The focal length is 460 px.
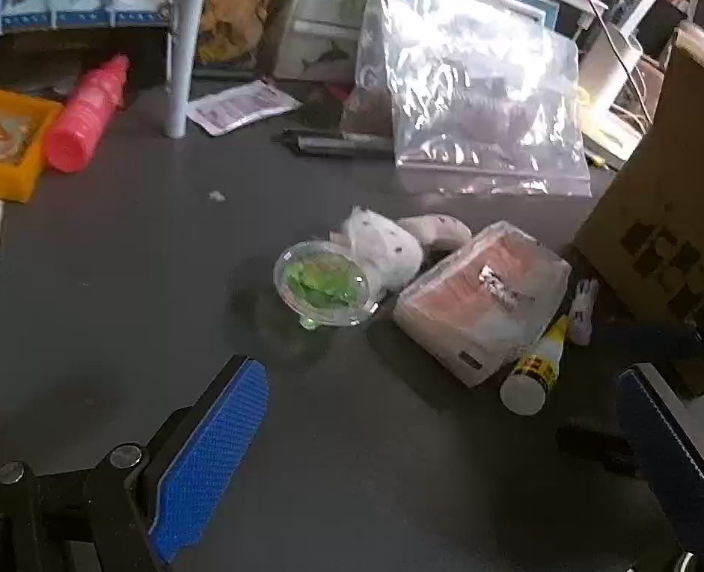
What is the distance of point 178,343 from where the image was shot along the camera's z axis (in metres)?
0.188

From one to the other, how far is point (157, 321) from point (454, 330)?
0.137 meters

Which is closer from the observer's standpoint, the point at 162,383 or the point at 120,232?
the point at 162,383

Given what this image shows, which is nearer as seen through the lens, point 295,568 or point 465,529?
point 295,568

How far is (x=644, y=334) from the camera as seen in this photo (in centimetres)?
20.1

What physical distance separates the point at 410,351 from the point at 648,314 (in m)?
0.178

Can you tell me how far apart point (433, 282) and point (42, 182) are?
23.0cm

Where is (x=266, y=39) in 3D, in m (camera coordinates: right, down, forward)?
(-0.076, -0.195, 0.332)

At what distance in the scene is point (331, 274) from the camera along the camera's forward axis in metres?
0.209

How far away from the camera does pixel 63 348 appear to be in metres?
0.168

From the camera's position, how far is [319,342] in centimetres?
20.9

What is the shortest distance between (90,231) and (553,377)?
242 millimetres

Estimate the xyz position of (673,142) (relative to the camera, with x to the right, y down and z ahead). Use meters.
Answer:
(0.194, -0.085, 0.221)

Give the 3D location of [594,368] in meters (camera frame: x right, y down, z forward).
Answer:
(0.138, 0.051, 0.238)

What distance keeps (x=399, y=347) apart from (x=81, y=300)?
0.498ft

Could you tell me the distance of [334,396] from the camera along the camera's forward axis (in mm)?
192

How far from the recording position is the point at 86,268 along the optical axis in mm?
197

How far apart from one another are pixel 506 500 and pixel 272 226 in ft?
0.590

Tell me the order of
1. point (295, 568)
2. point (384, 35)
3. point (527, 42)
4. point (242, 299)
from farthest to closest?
point (527, 42) > point (384, 35) > point (242, 299) > point (295, 568)

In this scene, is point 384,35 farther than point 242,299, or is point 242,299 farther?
point 384,35

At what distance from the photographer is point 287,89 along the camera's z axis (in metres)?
0.351

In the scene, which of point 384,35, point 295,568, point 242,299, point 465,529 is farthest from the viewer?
point 384,35

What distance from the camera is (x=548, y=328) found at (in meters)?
0.245
